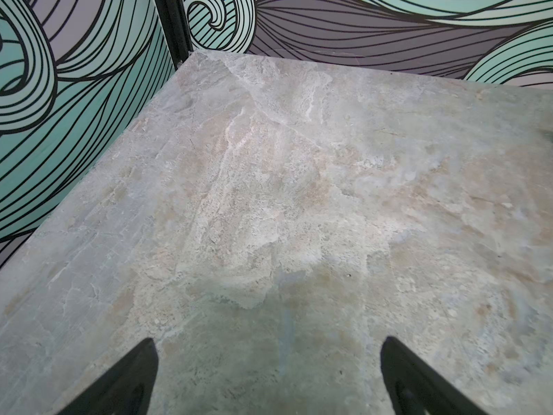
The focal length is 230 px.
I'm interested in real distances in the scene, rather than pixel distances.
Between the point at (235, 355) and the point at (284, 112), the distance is 24 centimetres.
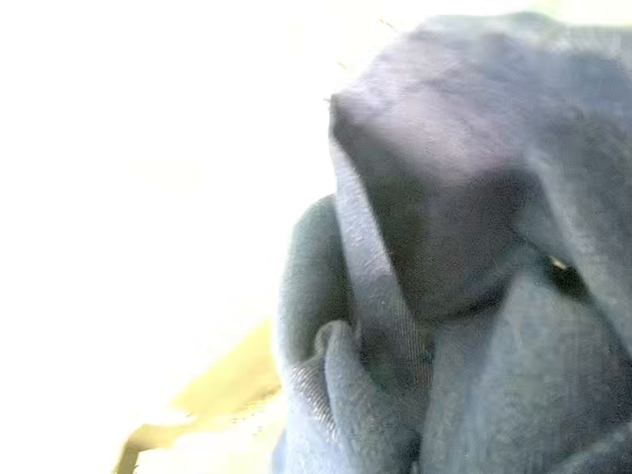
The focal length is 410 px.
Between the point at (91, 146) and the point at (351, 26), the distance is 22 centimetres.
